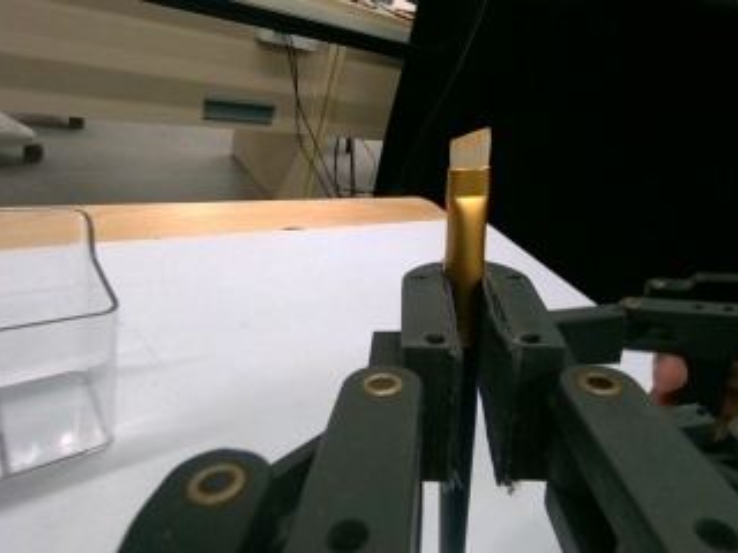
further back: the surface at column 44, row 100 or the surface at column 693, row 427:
surface at column 44, row 100
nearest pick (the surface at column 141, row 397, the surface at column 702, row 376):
surface at column 702, row 376
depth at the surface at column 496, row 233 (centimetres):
62.6
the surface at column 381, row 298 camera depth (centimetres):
43.1
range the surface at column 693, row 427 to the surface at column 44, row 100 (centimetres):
144.4
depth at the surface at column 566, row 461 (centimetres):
7.0
